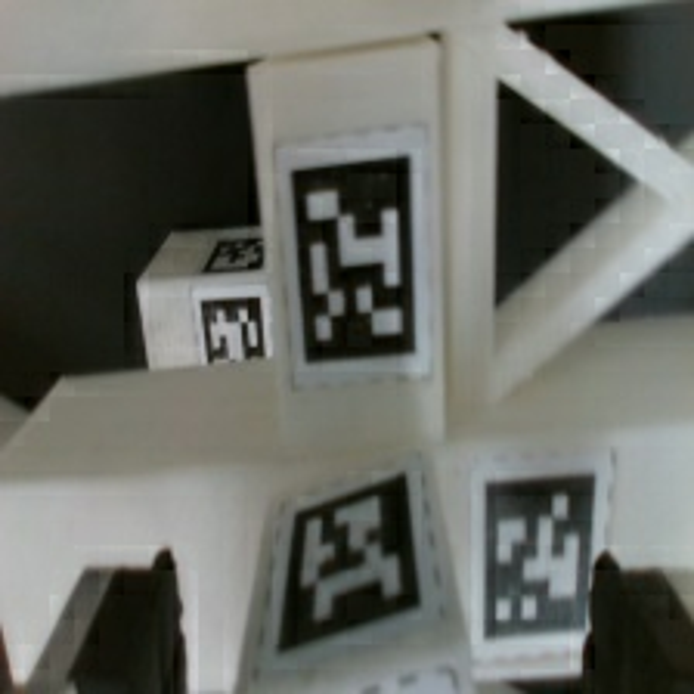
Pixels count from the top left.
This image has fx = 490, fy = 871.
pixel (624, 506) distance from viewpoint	3.8 inches
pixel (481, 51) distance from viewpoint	3.3 inches
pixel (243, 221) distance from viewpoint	7.2 inches
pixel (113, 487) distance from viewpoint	3.9 inches
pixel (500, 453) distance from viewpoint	3.8 inches
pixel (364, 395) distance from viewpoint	3.7 inches
